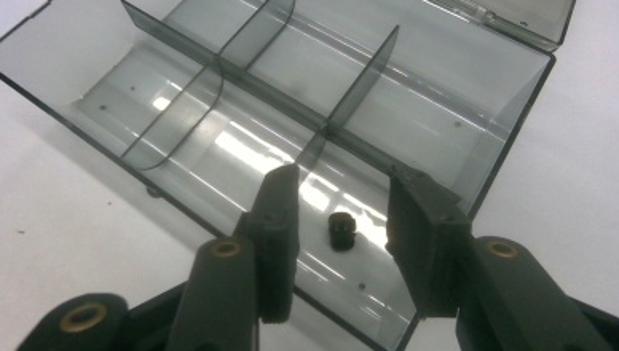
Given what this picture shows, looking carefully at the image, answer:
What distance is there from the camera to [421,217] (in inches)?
3.02

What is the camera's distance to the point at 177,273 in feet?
0.482

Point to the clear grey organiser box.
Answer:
(174, 98)

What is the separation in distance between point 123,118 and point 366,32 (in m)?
0.132

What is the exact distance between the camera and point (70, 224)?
0.155 meters

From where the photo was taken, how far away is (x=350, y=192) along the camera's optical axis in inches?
6.09

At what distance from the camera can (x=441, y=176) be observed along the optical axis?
0.156 meters

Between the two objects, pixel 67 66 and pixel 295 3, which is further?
pixel 295 3

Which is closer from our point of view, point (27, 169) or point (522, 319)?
point (522, 319)

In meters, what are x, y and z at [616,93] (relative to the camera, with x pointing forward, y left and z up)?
(0.171, -0.155, 0.041)

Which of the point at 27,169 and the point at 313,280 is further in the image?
the point at 27,169

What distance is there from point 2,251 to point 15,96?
3.16 inches

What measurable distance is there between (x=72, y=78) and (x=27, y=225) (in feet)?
0.231

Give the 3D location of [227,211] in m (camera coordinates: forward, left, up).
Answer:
(0.154, 0.036, -0.016)

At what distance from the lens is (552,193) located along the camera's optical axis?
0.508 feet

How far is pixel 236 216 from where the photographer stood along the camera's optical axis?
0.154 m

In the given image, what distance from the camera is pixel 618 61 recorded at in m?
0.177

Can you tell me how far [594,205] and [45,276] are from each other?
0.794 ft
